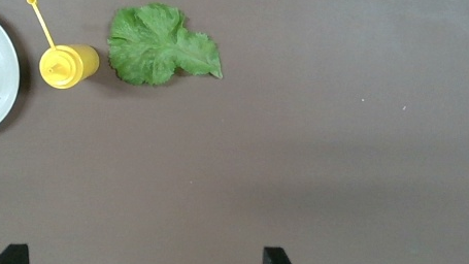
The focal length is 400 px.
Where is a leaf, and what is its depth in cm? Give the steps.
Pixel: (151, 42)
Opposite edges: (109, 49), (208, 38)
Span in the image = sqrt((208 - 109)^2 + (49 - 38)^2) = 100 px
Real span: about 14.2 cm
Depth = focal length * real span / span in the image = 400 * 14.2 / 100 = 56.8 cm
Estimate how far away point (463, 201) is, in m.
0.615
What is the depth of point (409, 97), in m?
0.589
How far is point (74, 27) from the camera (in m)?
0.568
